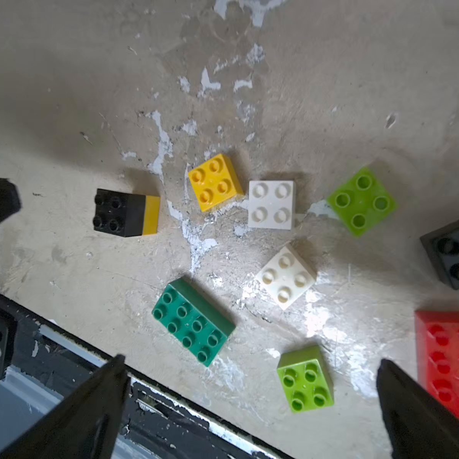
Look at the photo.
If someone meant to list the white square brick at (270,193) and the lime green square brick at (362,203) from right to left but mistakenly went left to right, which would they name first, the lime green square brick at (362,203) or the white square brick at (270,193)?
the white square brick
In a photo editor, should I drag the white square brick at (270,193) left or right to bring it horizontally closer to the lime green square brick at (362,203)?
right
